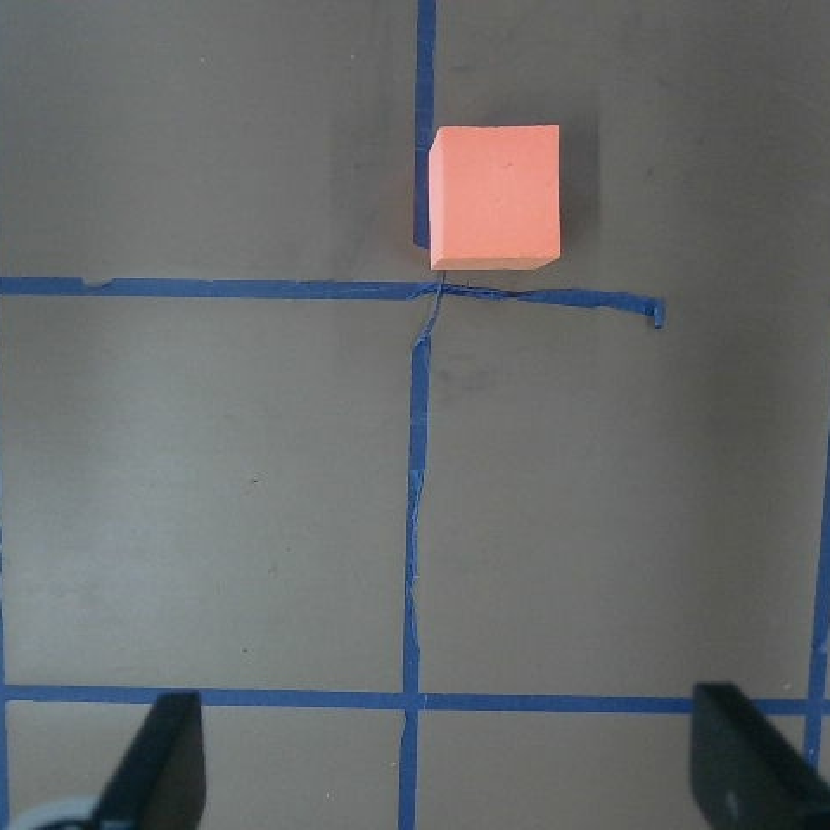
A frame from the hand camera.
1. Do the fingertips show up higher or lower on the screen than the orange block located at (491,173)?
The fingertips are lower in the photo.
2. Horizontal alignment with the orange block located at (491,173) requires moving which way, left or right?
Right, as far as I can tell.
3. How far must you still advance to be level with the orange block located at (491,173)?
I'd say 24.0 cm.
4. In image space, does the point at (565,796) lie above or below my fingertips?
The point at (565,796) appears below the fingertips in the picture.
